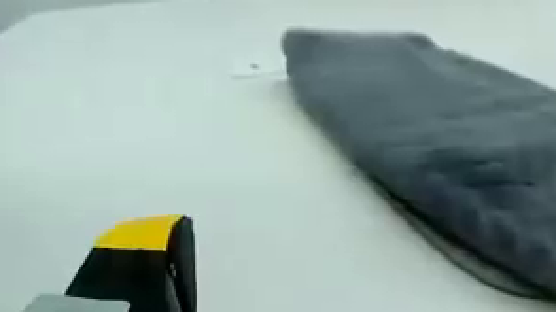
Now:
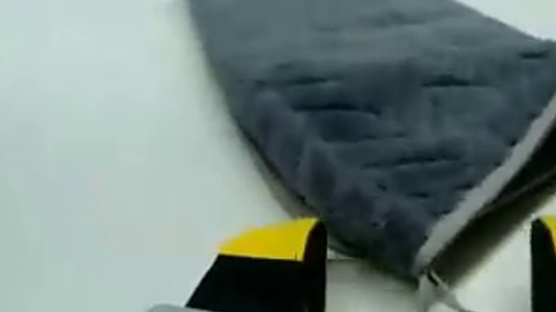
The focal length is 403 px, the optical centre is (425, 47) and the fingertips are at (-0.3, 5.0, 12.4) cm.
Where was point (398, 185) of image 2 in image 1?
out of view
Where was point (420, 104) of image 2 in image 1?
out of view
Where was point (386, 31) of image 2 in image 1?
[500, 116]
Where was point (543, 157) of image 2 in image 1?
out of view
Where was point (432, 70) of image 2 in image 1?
out of view
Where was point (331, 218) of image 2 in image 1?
[519, 266]
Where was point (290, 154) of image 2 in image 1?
[470, 221]
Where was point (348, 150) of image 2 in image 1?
[522, 214]
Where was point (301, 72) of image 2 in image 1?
[458, 156]
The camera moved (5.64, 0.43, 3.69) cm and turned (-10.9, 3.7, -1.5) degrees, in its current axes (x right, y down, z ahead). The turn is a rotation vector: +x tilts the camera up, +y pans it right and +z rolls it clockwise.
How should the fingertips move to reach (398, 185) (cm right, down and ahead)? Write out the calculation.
Match in image 1: out of view, so can't triangulate
Depth: about 13.2 cm
Right of the camera: about -0.9 cm
Down from the camera: about 4.7 cm
From the fingertips = (right, down, depth) - fingertips = (-0.9, 4.7, 13.2) - (-0.3, 5.0, 12.4) = (-0.6, -0.3, 0.8) cm
Would closing now pinch that exact spot? maybe
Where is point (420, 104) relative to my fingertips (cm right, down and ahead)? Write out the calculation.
Match in image 1: out of view, so can't triangulate
Depth: about 17.2 cm
Right of the camera = (x - centre x) * depth / focal length = (420 - 425) * 17.2 / 403 = -0.2 cm
Down from the camera = (y - centre y) * depth / focal length = (104 - 47) * 17.2 / 403 = 2.4 cm
From the fingertips = (right, down, depth) - fingertips = (-0.2, 2.4, 17.2) - (-0.3, 5.0, 12.4) = (0.1, -2.6, 4.8) cm
Would closing now pinch that exact spot? no
